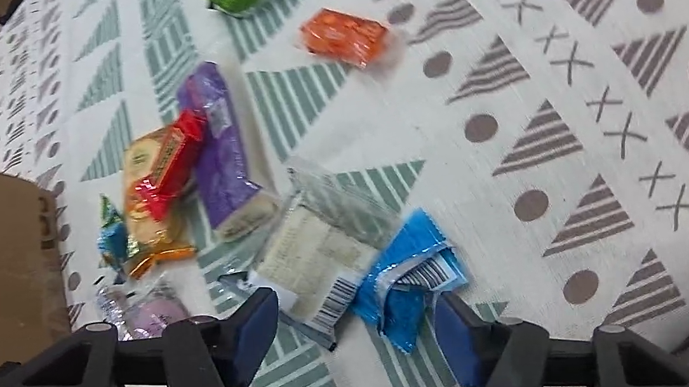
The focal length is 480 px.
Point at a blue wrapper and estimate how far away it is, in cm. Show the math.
Pixel: (421, 266)
Endpoints: (374, 329), (446, 238)
Span in the image = √((446 − 374)² + (329 − 238)²) = 116 px
Actual span ≈ 5.9 cm
Depth = focal length × actual span ÷ span in the image = 480 × 5.9 ÷ 116 = 24.4 cm
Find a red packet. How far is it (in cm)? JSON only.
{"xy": [167, 181], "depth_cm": 27.7}
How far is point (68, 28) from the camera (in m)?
0.476
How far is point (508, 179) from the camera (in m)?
0.229
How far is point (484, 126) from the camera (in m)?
0.239
